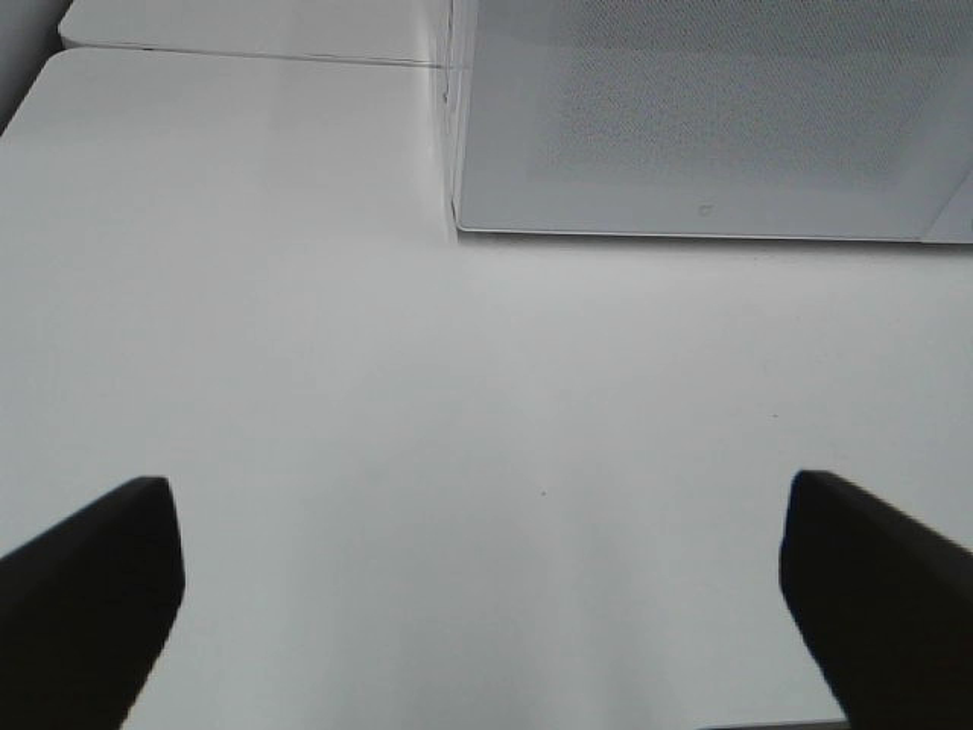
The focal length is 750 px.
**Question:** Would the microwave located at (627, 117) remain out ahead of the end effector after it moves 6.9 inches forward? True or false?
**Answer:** true

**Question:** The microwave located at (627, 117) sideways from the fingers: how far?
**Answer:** right by 9.4 centimeters

